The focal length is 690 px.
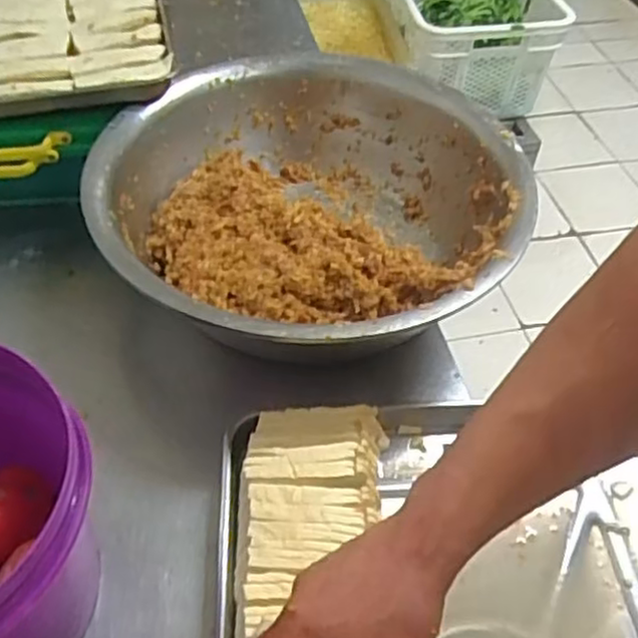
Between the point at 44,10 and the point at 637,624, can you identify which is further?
the point at 44,10

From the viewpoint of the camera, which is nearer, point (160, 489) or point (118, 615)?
point (118, 615)

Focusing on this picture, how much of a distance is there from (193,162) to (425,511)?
0.614 m

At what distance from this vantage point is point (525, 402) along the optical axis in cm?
40.1

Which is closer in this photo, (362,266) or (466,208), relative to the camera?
(362,266)

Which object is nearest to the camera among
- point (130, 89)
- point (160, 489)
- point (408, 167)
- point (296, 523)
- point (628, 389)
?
point (628, 389)

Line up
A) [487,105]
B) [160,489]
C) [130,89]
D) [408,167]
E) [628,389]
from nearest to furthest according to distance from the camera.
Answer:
[628,389]
[160,489]
[130,89]
[408,167]
[487,105]

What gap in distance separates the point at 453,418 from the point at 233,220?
329 mm

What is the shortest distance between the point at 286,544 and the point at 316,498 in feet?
0.152

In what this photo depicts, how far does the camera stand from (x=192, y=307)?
1.965 ft

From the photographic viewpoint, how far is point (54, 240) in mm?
850

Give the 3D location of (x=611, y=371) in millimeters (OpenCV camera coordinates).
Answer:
(163, 29, 386)

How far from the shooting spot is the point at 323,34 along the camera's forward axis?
214.2 cm

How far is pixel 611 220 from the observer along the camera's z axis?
2.037 metres

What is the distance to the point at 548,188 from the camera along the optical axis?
2098 millimetres

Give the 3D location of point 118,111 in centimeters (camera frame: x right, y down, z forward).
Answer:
(-23.6, -24.5, 80.1)

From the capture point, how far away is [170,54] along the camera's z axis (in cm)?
82.6

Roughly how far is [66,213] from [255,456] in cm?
44.7

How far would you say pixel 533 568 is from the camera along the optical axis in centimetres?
61.2

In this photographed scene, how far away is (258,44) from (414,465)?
889 millimetres

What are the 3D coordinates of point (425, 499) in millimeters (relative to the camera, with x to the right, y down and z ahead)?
(64, 107, 423)

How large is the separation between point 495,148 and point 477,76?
136.2 centimetres

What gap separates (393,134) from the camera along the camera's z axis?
89.9 centimetres
